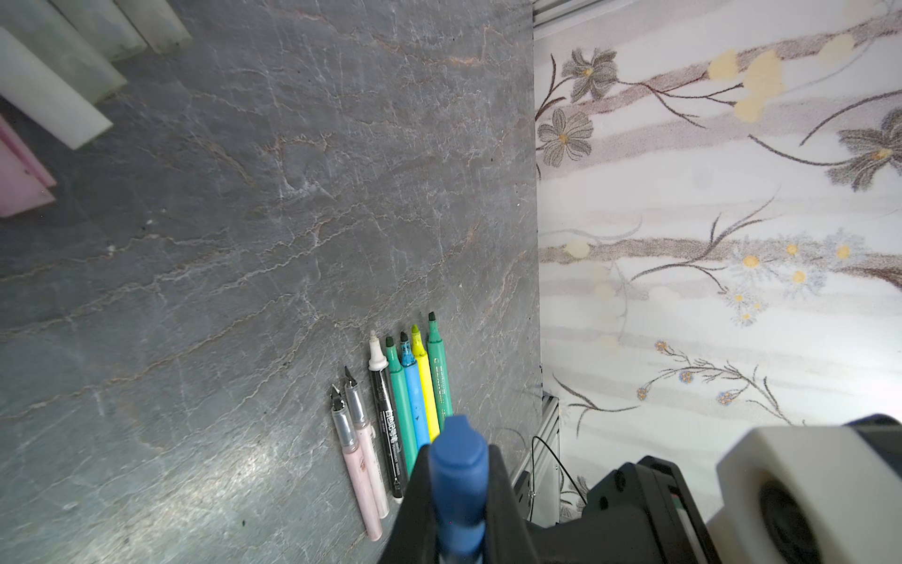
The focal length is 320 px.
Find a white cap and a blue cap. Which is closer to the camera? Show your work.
White cap: at (377, 359), depth: about 23.0 cm
Blue cap: at (458, 451), depth: about 6.1 cm
Depths: 6.1 < 23.0
Closer to the camera: blue cap
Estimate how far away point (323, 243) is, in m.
0.20
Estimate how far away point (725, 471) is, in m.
0.09
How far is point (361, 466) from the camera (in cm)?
21.9
